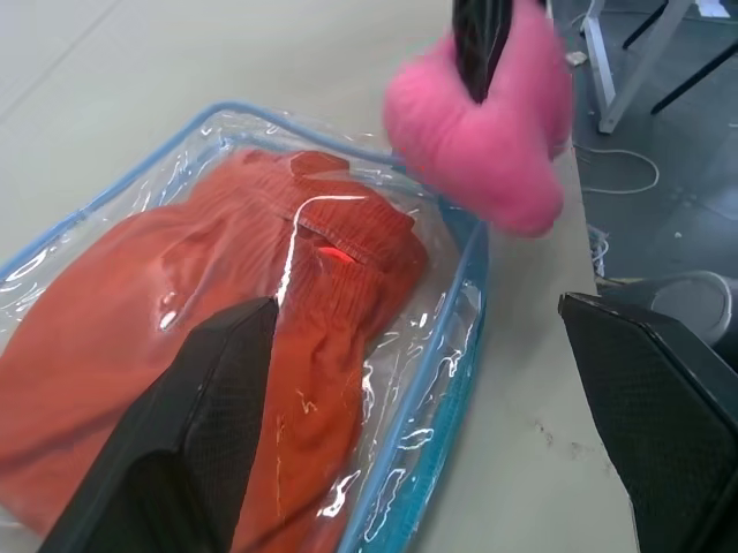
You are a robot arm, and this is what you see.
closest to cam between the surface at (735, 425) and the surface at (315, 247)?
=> the surface at (735, 425)
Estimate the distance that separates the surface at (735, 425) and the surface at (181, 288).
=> 177 mm
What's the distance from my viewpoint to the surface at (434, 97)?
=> 148 mm
